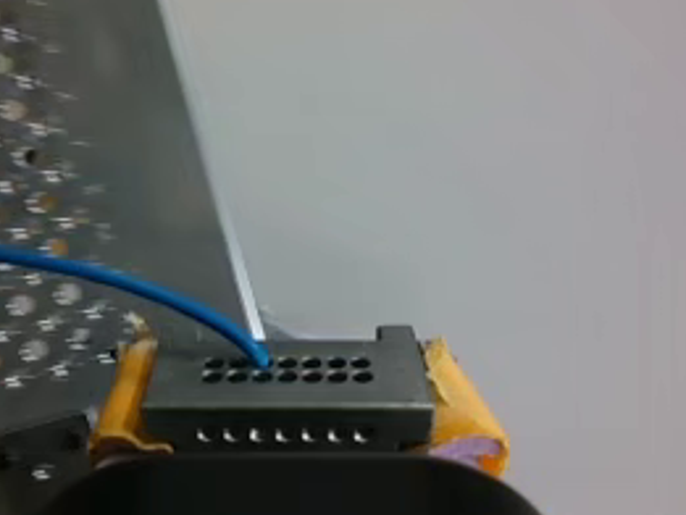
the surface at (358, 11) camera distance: 354 millimetres.
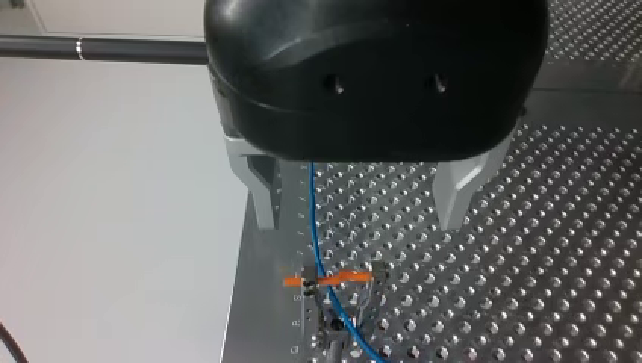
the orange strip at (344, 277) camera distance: 176 millimetres.
